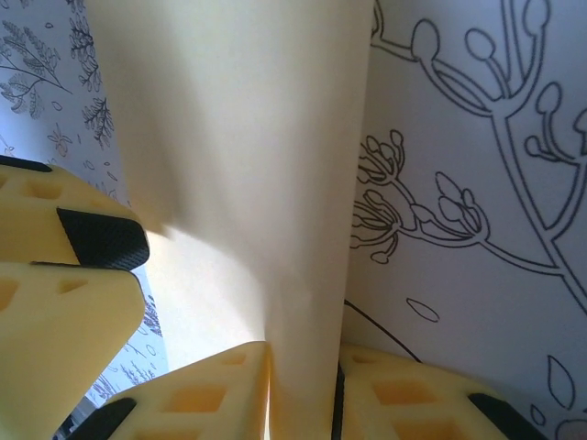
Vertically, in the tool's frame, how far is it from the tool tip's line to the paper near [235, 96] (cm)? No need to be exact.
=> up by 6
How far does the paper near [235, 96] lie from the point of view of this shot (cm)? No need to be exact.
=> 8
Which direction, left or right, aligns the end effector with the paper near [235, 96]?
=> left
